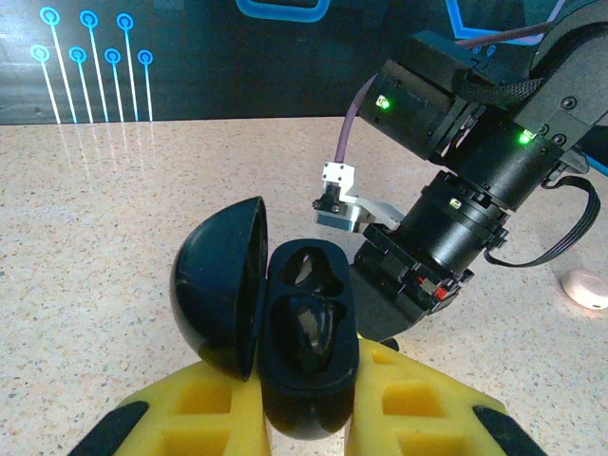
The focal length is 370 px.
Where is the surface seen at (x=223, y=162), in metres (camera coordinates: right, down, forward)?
(-0.102, -0.082, 0.470)

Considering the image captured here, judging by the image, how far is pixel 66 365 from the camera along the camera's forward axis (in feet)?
0.842

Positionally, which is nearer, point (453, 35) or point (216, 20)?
point (216, 20)

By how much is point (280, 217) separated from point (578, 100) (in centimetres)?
28.8

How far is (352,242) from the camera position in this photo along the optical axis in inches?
15.93

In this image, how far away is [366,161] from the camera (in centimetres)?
53.7

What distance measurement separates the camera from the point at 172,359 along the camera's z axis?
27.3 centimetres

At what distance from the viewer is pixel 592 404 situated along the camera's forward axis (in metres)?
0.311

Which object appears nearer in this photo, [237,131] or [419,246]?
[419,246]

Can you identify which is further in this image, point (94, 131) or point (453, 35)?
point (453, 35)

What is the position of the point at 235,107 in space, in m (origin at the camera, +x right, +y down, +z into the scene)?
(-0.103, -0.179, 0.553)

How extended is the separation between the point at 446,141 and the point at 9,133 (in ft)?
1.600

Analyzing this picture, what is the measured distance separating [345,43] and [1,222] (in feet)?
1.601

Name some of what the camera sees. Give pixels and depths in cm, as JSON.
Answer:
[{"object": "round lid", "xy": [218, 285], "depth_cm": 6.5}, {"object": "glossy black earbud", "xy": [309, 329], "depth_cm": 6.7}, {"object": "black charging case", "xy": [302, 380], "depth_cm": 6.6}]

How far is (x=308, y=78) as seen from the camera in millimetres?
567

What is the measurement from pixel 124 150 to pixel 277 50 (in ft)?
0.822

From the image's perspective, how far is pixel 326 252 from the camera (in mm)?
96

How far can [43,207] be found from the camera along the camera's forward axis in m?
0.360
